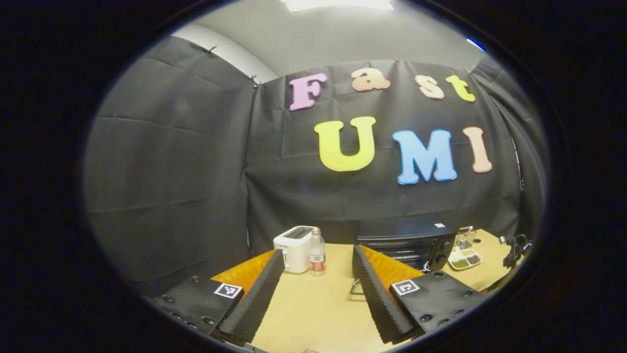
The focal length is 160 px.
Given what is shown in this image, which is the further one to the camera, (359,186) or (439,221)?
(359,186)

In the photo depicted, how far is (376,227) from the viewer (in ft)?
1.713

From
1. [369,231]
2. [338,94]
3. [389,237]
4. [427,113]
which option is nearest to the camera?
[389,237]

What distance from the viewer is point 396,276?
75 mm

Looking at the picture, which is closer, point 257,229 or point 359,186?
point 359,186

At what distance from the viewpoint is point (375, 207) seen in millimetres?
745

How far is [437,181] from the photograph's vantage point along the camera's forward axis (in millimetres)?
630

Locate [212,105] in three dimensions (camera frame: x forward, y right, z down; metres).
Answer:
(0.773, -0.676, -0.565)

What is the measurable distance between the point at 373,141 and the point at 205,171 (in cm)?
92.0

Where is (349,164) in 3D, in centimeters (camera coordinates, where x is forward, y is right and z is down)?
(79.1, 18.6, -8.9)

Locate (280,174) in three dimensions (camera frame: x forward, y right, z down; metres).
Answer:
(0.918, -0.197, -0.033)

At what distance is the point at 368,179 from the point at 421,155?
0.334m

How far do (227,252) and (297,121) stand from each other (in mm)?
1012

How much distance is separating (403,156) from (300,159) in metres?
0.575

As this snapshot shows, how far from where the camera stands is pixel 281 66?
2000 mm

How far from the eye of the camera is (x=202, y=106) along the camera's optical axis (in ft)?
2.287

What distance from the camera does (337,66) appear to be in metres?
0.952

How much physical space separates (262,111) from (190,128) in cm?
60.1

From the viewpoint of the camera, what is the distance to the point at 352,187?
0.794 m

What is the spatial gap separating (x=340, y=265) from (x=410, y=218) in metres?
0.373

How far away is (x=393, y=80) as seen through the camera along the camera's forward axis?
758 millimetres

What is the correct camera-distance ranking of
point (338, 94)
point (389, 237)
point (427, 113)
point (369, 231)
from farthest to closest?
1. point (338, 94)
2. point (427, 113)
3. point (369, 231)
4. point (389, 237)

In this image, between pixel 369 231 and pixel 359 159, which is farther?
pixel 359 159
